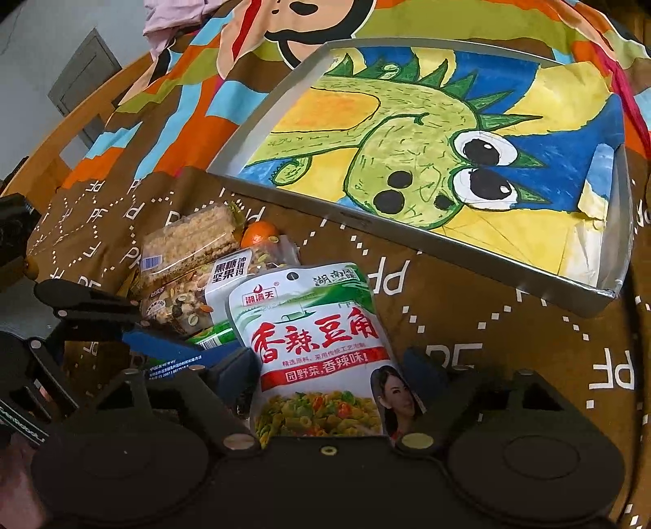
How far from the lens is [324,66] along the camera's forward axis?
33.3 centimetres

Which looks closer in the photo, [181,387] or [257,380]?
[181,387]

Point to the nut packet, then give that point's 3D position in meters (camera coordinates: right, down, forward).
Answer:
(228, 281), at (-0.068, 0.001, 0.197)

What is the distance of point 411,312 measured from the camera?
0.558 feet

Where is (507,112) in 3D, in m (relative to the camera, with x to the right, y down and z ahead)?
(0.164, -0.155, 0.213)

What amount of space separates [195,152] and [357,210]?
23.7 centimetres

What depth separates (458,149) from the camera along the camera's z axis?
21.5 cm

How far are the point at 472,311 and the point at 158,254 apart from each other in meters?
0.25

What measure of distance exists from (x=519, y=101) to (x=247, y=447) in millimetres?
329

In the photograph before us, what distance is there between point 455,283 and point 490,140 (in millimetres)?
138

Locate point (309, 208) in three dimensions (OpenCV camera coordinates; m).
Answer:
(-0.015, -0.055, 0.229)

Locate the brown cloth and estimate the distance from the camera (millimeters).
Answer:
[467,309], 155 millimeters

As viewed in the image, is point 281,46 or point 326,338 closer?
point 326,338

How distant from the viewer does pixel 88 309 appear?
161 mm

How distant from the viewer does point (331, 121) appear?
0.29 meters

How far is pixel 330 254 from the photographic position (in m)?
0.22

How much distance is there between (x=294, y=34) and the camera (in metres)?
0.34

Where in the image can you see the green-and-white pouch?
(320,349)

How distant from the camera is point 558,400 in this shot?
62 mm
